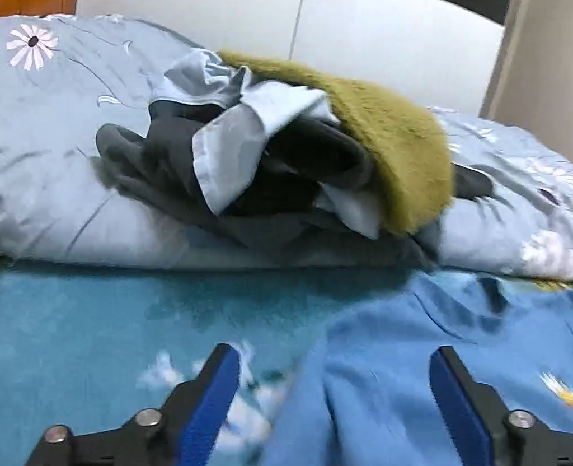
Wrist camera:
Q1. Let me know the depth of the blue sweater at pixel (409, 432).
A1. Approximately 19 centimetres

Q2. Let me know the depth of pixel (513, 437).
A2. Approximately 6 centimetres

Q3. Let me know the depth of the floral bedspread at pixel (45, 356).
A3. Approximately 21 centimetres

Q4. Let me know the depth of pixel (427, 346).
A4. Approximately 25 centimetres

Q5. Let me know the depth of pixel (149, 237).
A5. Approximately 29 centimetres

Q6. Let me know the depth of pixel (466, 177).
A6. Approximately 43 centimetres

